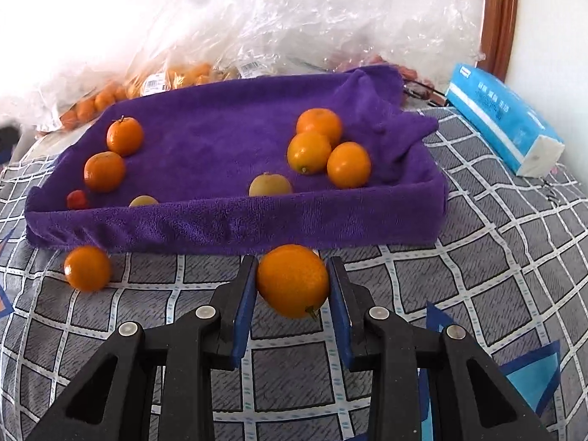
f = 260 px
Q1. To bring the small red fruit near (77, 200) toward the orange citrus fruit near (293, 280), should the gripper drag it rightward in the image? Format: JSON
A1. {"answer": "yes"}

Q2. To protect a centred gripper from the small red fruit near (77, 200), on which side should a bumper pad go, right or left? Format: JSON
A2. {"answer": "left"}

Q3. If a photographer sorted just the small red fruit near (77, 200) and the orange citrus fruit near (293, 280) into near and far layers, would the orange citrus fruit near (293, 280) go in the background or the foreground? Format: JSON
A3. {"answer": "the foreground"}

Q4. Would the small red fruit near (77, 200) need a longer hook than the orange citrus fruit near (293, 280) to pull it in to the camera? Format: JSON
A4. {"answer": "yes"}

